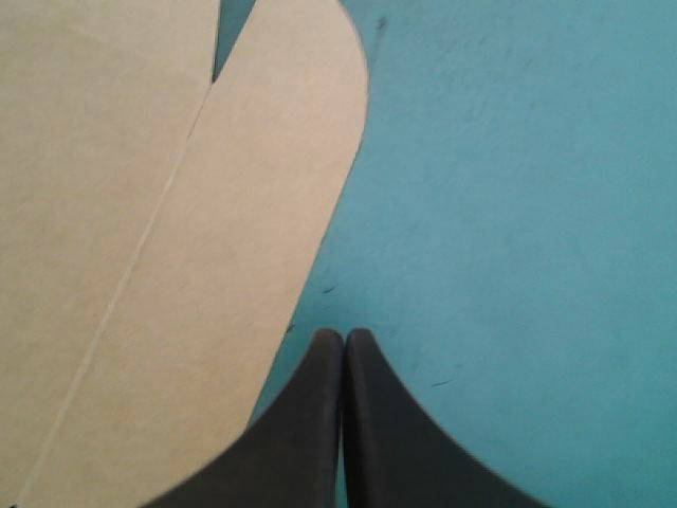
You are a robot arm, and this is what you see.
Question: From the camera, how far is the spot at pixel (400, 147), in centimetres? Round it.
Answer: approx. 34 centimetres

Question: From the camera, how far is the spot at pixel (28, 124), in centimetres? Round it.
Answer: approx. 33 centimetres

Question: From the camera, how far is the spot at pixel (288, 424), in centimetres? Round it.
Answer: approx. 8 centimetres

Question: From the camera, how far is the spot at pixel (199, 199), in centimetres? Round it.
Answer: approx. 32 centimetres

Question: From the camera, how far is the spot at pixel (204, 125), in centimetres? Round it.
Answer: approx. 33 centimetres

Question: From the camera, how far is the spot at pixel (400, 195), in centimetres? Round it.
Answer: approx. 33 centimetres

